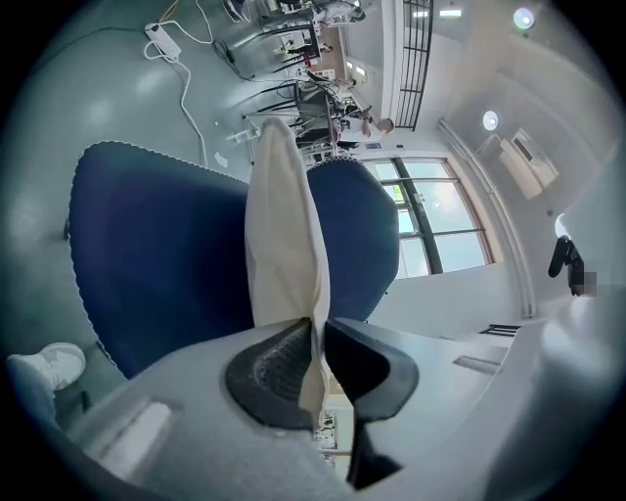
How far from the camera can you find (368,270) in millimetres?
392

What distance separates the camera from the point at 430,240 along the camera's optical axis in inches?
109.44

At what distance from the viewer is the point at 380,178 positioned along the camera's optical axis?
349.0cm

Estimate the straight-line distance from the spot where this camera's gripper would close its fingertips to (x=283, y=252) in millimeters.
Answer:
60

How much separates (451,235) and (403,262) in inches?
60.33

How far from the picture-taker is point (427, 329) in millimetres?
2059

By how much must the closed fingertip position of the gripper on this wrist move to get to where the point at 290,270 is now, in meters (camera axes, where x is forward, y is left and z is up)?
(0.008, 0.026, 0.035)

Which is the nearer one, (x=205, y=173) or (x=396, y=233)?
(x=205, y=173)

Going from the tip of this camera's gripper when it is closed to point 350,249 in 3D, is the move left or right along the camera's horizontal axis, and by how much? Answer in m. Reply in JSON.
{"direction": "right", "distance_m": 0.086}

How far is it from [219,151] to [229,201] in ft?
2.400

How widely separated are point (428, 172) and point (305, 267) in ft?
16.746

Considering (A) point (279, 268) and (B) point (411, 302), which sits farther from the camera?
(B) point (411, 302)

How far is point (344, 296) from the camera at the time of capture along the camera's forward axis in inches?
15.21

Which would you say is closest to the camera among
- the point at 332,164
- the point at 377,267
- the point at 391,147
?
the point at 332,164

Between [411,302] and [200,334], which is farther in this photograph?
[411,302]

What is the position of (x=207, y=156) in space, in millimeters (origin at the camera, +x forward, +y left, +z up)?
(582, 535, 466)

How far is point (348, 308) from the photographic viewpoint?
390 mm

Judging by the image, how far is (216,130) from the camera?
2.012 ft

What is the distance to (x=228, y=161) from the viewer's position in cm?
74.1

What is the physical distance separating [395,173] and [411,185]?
0.550 m

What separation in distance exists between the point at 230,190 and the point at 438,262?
3724mm

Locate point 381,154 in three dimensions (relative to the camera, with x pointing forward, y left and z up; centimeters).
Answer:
(341.1, -185.0, 255.0)

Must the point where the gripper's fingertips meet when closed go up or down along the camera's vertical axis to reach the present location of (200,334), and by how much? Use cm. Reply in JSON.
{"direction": "down", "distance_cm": 6.2}

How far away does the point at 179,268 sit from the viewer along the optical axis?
5.62 inches

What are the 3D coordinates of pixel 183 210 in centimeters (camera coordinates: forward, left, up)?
(15.2, 16.9, 4.8)

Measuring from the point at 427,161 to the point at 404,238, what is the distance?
9.259ft

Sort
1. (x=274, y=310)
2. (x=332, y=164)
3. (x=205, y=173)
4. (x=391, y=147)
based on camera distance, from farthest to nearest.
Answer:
1. (x=391, y=147)
2. (x=332, y=164)
3. (x=205, y=173)
4. (x=274, y=310)
